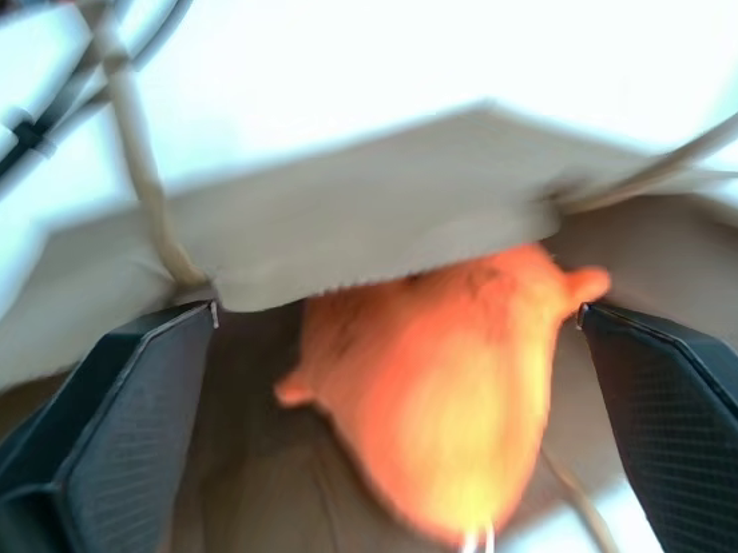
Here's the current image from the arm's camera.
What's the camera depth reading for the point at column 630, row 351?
~3.4 inches

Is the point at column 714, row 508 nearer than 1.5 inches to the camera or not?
no

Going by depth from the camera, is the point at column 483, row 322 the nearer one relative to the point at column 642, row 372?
no

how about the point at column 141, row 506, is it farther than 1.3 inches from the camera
yes

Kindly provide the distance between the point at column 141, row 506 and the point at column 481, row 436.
~3.6 inches

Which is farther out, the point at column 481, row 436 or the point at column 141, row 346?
the point at column 481, row 436

